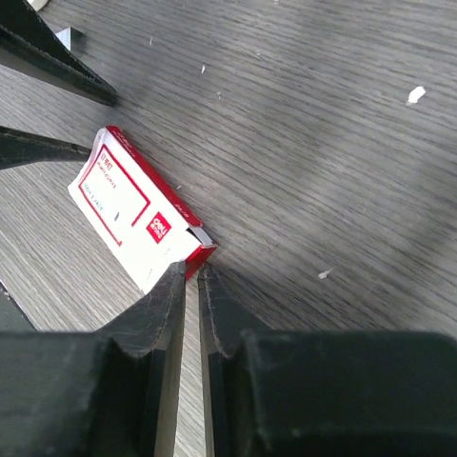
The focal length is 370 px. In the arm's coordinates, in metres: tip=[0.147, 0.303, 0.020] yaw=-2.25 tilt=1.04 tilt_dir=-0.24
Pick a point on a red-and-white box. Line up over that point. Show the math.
Red-and-white box: at (144, 223)
Spot straight below the gripper: (190, 273)
Offset right in the image ≈ -0.021 m
Offset up in the image ≈ 0.020 m
Image right, in the arm's axes = (cos(yaw), sin(yaw)) = (cos(-2.25), sin(-2.25)) = (-0.628, -0.778)
Image up, in the arm's axes = (-sin(yaw), cos(yaw)) = (0.778, -0.628)
Move = offset right × image right + offset up × image up = -0.021 × (-0.628, -0.778) + 0.020 × (0.778, -0.628) = (0.029, 0.004) m
New position = tip + move = (0.147, 0.303) + (0.029, 0.004) = (0.176, 0.307) m
Length of the move = √(0.029² + 0.004²) = 0.029 m
Lined up before moving (within 0.02 m)? 0.029 ≥ 0.02, so no
